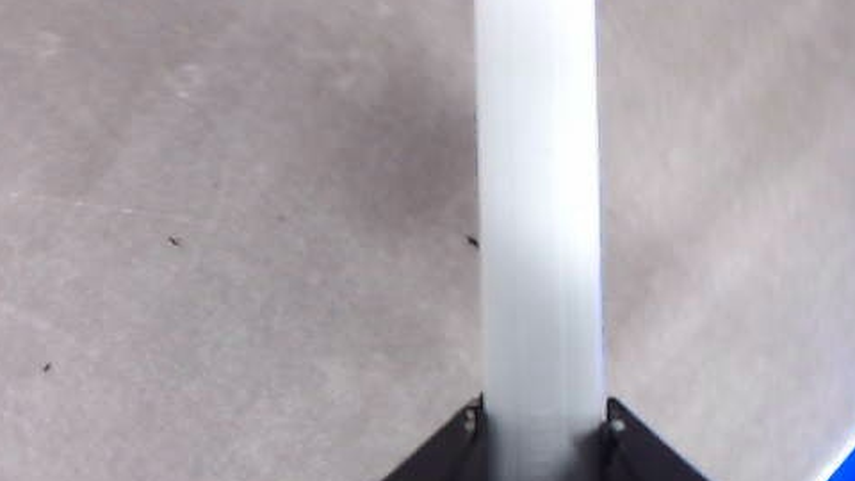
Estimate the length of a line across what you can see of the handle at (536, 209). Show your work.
Physical span ≈ 1.7 cm
Opposite edges: (479, 211), (598, 208)
Span in the image = sqrt((598 - 479)^2 + (211 - 208)^2) = 119 px
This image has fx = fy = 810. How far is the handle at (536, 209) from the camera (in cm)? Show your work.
Depth = focal length * physical span / span in the image = 810 * 1.7 / 119 = 11.6 cm
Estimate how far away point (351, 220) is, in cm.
31.9
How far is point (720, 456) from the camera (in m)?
0.285
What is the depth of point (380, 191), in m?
0.319
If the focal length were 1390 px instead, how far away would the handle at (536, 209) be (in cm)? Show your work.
Depth = focal length * physical span / span in the image = 1390 * 1.7 / 119 = 19.9 cm
